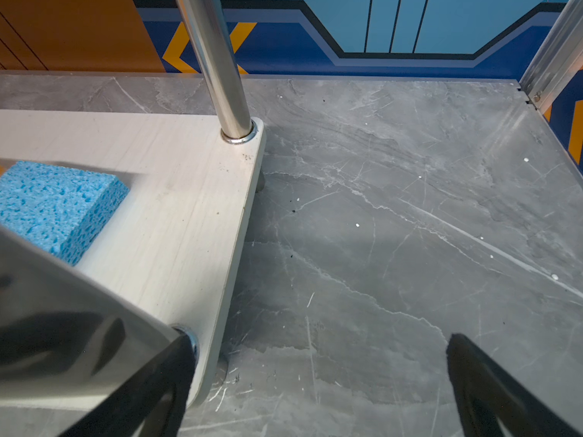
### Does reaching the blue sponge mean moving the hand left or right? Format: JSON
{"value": "left"}

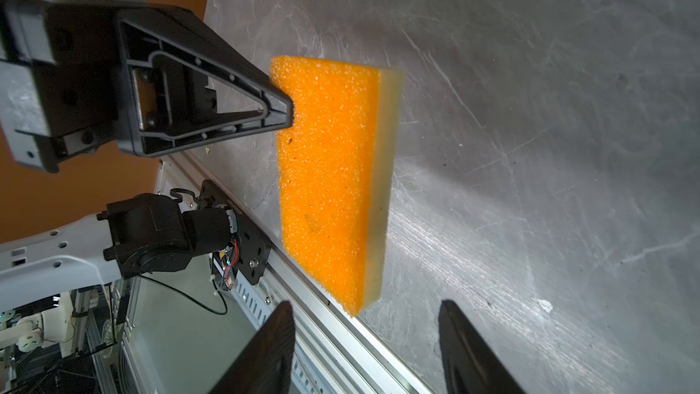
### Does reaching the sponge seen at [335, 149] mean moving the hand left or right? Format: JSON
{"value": "left"}

